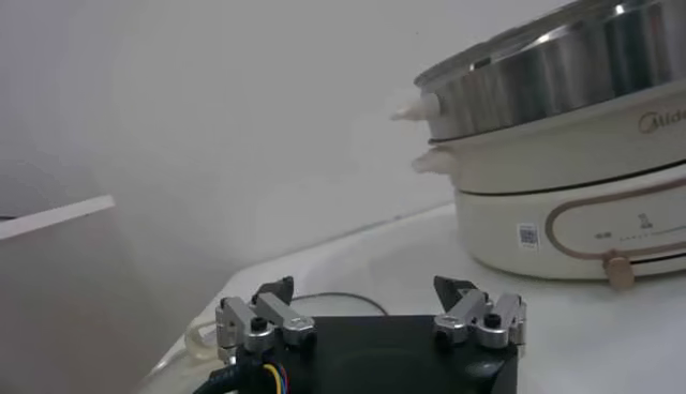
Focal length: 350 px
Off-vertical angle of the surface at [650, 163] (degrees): 4
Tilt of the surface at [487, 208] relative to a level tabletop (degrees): 82
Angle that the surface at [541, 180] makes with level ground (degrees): 87
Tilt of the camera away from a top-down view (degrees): 82
